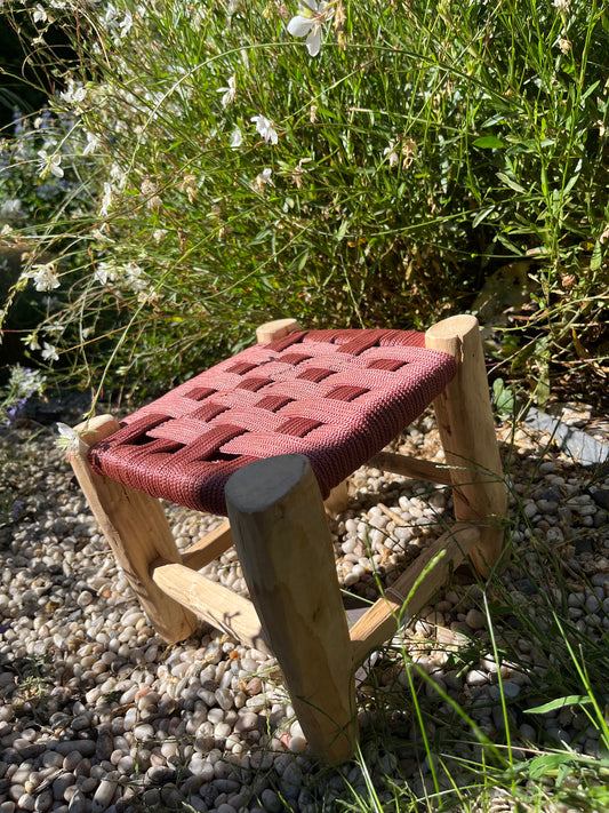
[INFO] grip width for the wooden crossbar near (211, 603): 32 mm.
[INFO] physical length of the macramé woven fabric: 305 mm.
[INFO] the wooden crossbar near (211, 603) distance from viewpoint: 791 mm.
